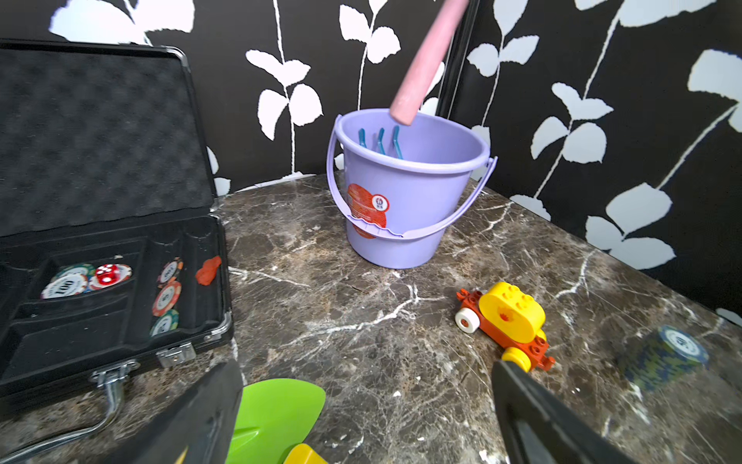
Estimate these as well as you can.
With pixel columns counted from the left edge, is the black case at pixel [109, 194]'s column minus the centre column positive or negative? negative
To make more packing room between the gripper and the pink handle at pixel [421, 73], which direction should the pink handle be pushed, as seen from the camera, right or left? right
